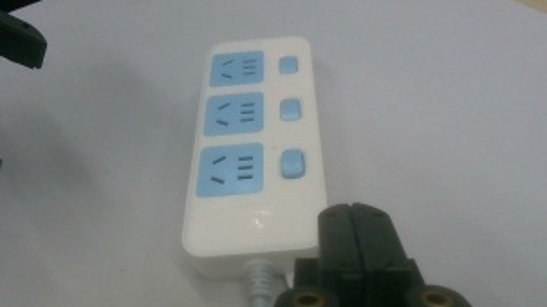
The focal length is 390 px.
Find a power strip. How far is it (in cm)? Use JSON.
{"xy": [255, 201], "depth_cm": 19.4}
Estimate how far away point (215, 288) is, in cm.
20.1
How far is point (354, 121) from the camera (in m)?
0.262
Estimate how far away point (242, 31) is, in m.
0.325
